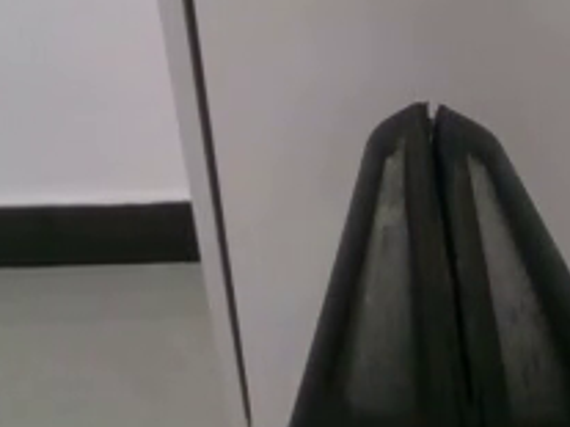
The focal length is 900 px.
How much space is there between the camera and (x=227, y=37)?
0.379 m

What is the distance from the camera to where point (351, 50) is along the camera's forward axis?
0.387 metres

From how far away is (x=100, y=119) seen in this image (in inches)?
32.05

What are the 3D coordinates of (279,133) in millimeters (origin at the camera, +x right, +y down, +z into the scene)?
(-2, -37, 419)

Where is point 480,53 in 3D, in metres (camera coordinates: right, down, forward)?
(0.087, -0.071, 0.390)

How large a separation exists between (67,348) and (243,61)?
546 mm

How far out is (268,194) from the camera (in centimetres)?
44.6

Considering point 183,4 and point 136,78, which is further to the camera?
point 136,78

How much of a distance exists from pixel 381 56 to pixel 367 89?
0.019 meters

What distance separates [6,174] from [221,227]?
0.460 meters

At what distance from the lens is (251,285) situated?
0.496 meters

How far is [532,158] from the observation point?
435 mm

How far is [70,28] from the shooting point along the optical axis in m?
0.746

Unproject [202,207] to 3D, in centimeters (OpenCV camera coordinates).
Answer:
(-4.0, -0.3, 44.9)

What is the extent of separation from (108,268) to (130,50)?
0.835ft

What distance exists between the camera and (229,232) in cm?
46.3

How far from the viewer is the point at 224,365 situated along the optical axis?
0.545 metres

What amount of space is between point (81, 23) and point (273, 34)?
404 millimetres

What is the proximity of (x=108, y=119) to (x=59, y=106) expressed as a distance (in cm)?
4.4
